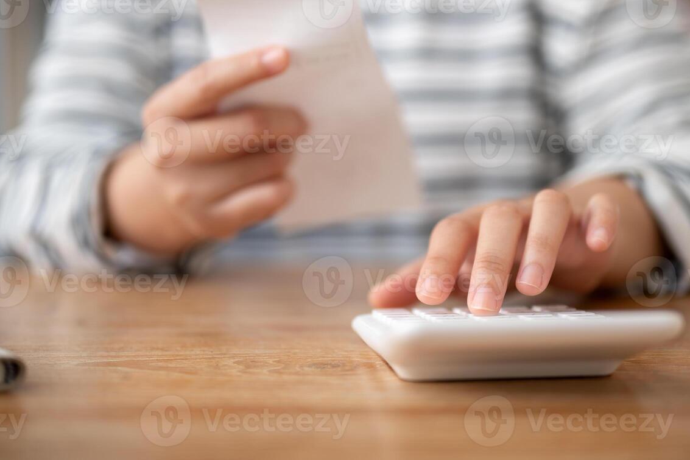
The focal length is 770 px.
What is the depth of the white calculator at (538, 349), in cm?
37.5
